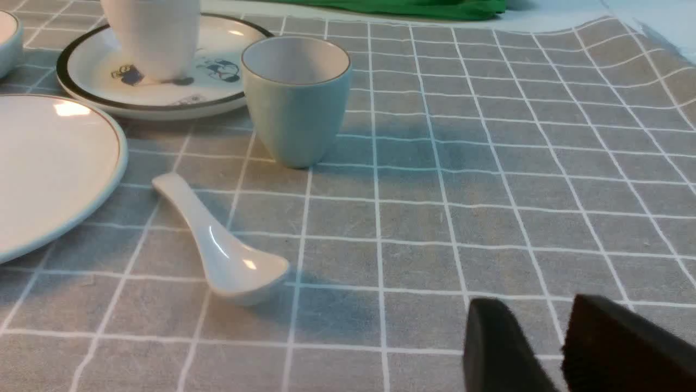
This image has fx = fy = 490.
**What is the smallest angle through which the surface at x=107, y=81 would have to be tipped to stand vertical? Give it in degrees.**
81

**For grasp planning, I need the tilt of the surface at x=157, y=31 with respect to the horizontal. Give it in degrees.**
78

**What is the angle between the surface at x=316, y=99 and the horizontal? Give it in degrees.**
83

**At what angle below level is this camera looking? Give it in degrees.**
41

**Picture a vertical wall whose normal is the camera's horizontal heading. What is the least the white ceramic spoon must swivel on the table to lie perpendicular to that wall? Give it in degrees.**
47

